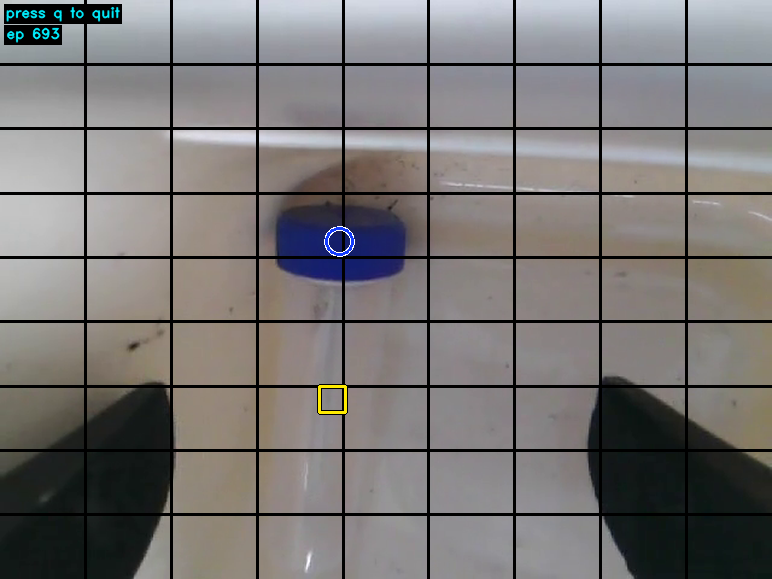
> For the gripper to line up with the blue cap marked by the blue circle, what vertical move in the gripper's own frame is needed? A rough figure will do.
up: 3cm
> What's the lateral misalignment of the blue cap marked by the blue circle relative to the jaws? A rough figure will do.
left: 1cm
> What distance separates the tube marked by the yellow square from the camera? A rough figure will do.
approximately 18cm
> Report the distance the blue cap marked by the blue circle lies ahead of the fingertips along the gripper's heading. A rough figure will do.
approximately 3cm
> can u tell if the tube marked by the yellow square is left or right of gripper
left
